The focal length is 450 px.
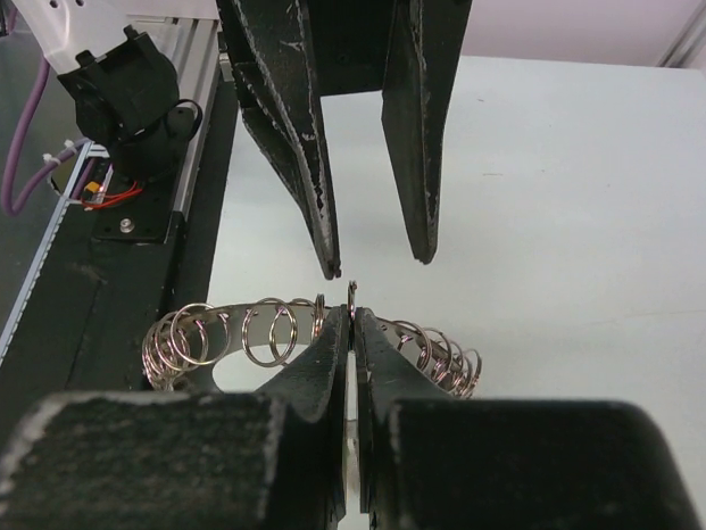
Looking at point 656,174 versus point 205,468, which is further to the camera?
point 656,174

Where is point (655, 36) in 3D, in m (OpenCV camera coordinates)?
(0.486, -0.366, 0.704)

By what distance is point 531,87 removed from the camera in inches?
25.18

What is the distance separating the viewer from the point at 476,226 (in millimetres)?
493

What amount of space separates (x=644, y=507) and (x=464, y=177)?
0.528 metres

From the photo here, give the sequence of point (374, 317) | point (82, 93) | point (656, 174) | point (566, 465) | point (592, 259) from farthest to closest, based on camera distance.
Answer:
point (656, 174)
point (592, 259)
point (82, 93)
point (374, 317)
point (566, 465)

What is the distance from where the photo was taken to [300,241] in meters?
0.466

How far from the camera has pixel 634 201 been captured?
530 millimetres

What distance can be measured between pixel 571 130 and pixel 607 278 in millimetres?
234

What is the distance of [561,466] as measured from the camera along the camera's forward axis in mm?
31

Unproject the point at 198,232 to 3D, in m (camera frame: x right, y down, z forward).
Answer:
(-0.163, -0.034, 0.469)

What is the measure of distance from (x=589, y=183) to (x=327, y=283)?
0.352 m

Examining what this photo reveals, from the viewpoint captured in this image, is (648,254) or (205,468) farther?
(648,254)

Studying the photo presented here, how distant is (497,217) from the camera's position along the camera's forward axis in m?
0.501

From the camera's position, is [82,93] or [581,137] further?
[581,137]

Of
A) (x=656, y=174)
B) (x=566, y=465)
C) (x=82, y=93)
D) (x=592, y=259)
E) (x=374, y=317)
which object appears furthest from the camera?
(x=656, y=174)

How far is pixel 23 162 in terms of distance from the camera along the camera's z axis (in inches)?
19.59

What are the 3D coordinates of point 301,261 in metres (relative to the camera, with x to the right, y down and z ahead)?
(-0.052, -0.004, 0.454)

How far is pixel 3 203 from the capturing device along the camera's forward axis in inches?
16.05

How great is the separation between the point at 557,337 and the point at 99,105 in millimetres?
467

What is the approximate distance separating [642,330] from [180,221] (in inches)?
19.04

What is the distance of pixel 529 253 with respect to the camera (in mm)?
478

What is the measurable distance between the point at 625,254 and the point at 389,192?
0.890ft
